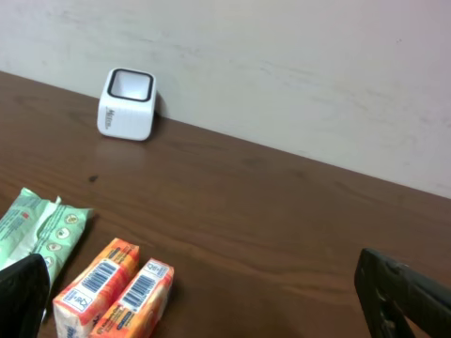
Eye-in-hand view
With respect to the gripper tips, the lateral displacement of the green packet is 15cm to the left.
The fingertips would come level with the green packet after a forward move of 16cm.
